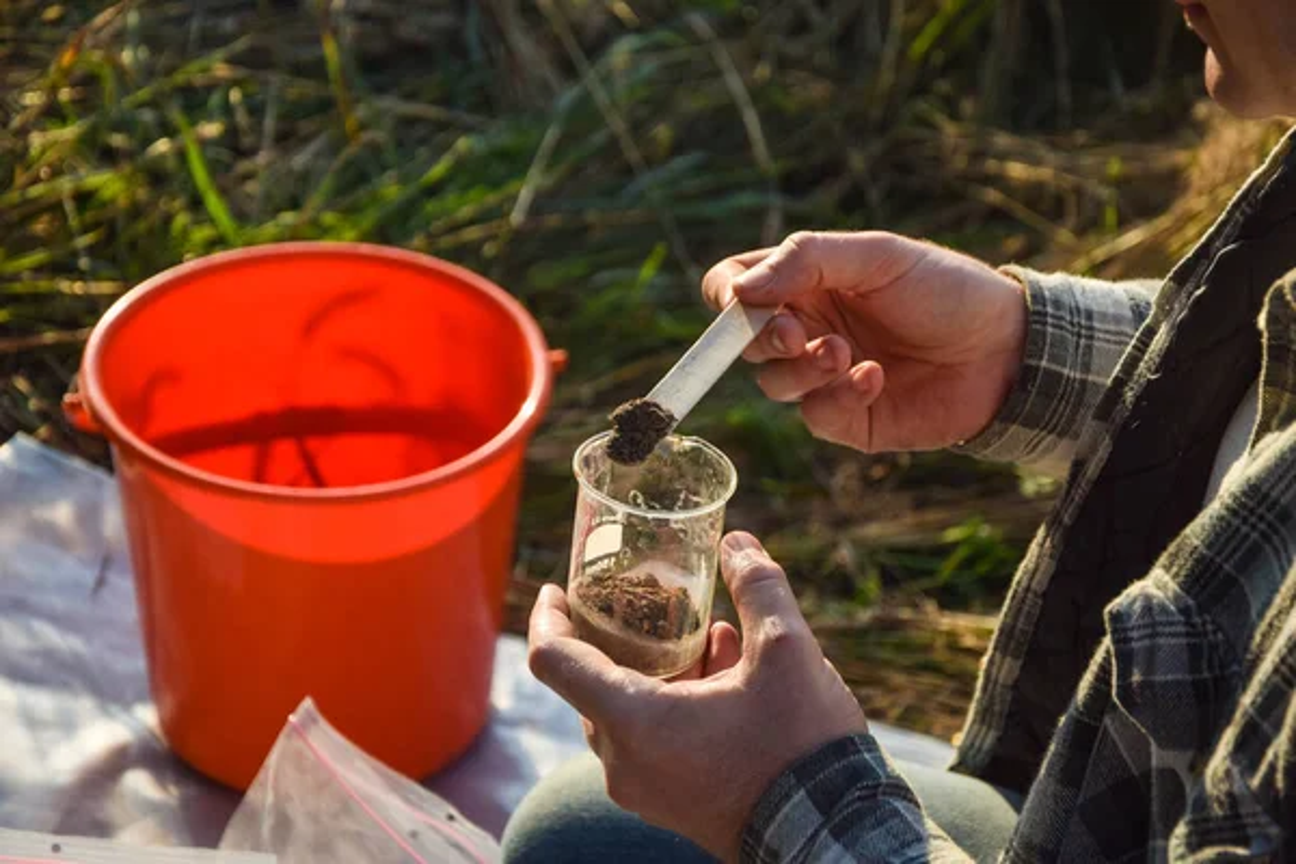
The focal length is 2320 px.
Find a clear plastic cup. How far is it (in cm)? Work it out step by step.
Position in the image: (649, 551)
Endpoints: (636, 668), (666, 439)
Size in pixels = sqrt((666 - 636)**2 + (668 - 439)**2) = 231 px
True size ~ 8.9 cm
Depth = focal length * true size / size in pixels = 2320 * 8.9 / 231 = 89.4 cm
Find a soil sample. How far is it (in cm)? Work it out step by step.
Position in the image: (638, 618)
Endpoints: (569, 592), (700, 646)
Size in pixels = sqrt((700 - 569)**2 + (646 - 592)**2) = 142 px
True size ~ 5.4 cm
Depth = focal length * true size / size in pixels = 2320 * 5.4 / 142 = 88.2 cm
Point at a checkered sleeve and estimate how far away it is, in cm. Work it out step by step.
Position in the image: (1061, 366)
Endpoints: (1014, 461), (1104, 284)
Size in pixels = sqrt((1104 - 1014)**2 + (461 - 284)**2) = 199 px
True size ~ 8.7 cm
Depth = focal length * true size / size in pixels = 2320 * 8.7 / 199 = 101.4 cm
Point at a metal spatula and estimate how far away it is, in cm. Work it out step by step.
Position in the image: (709, 357)
Endpoints: (664, 407), (759, 307)
Size in pixels = sqrt((759 - 664)**2 + (407 - 307)**2) = 138 px
True size ~ 5.6 cm
Depth = focal length * true size / size in pixels = 2320 * 5.6 / 138 = 94.1 cm
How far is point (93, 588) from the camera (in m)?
1.26
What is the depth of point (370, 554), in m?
1.06
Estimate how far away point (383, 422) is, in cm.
125.9
